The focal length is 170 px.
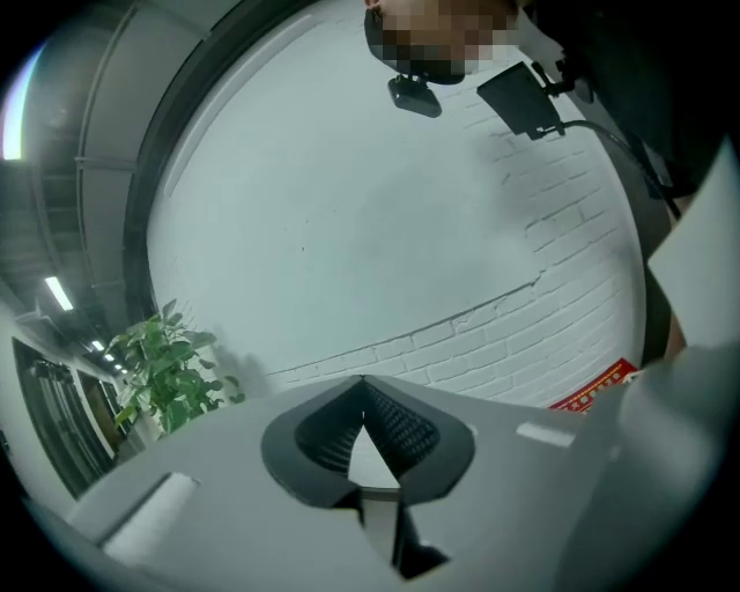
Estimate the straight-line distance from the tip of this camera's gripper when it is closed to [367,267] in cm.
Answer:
35.5

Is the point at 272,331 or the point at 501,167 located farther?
the point at 272,331

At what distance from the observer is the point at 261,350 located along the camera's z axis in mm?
623

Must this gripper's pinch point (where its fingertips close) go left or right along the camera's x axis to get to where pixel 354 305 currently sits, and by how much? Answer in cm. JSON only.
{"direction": "left", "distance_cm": 5.0}

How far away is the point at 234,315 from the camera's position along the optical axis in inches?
24.99

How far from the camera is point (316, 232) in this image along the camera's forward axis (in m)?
0.46

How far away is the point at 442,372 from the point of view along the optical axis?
44.1 centimetres

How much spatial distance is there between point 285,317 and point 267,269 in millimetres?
170

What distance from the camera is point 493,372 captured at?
1.314 ft

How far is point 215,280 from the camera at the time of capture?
63.7 cm

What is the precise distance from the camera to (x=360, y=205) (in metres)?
0.41

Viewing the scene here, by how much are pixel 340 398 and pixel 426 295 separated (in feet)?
1.21

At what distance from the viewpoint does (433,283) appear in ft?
1.33

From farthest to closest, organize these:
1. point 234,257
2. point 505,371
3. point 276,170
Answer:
point 234,257 > point 276,170 > point 505,371

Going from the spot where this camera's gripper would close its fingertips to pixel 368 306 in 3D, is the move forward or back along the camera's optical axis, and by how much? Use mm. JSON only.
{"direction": "forward", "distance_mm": 352}

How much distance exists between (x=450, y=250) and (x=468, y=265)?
5.6 cm

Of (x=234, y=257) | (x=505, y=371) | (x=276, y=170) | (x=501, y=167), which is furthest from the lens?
(x=234, y=257)

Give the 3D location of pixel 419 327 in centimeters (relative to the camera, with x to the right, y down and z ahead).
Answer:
(12.7, 8.5, 43.6)

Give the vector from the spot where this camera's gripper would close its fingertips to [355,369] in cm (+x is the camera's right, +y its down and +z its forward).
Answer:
(-5.1, 17.8, 40.4)

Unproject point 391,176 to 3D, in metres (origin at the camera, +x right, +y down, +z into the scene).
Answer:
(0.053, -0.291, 0.379)

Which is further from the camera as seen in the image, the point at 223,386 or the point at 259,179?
the point at 223,386

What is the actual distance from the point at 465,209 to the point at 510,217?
11.3 centimetres

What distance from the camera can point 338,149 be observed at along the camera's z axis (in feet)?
1.30

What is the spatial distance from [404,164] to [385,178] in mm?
58

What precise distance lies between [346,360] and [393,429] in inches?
18.32

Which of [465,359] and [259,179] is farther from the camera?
[259,179]

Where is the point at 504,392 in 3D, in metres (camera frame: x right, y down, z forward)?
(0.400, 0.290, 0.401)
